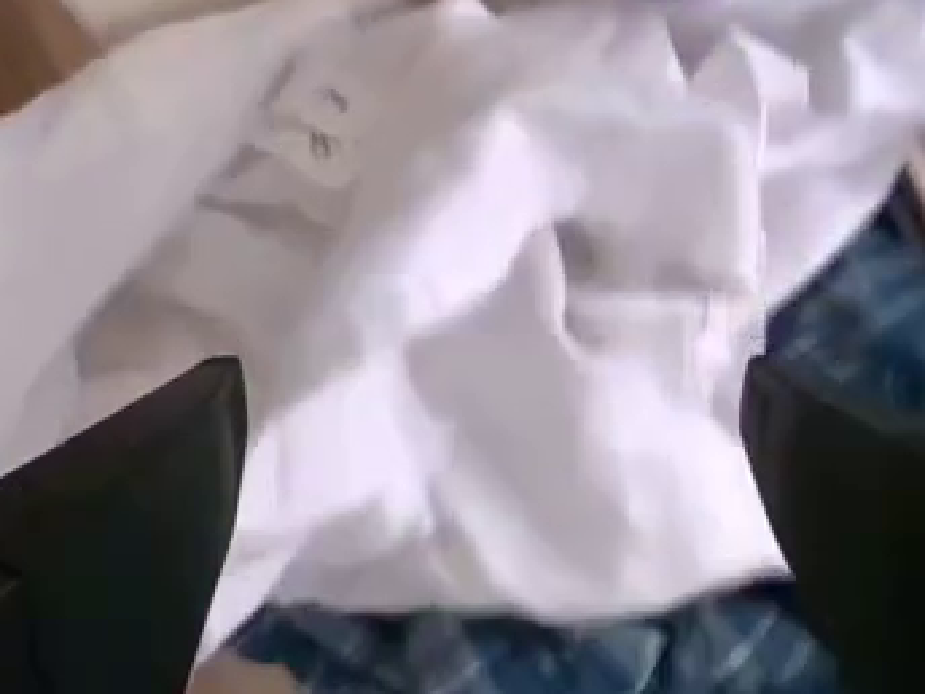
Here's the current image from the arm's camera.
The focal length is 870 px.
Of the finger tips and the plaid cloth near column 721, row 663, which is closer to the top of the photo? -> the finger tips
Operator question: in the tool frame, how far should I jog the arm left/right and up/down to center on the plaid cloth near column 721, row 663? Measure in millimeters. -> right: 102, then down: 196
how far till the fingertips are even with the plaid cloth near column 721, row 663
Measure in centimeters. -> 14.5
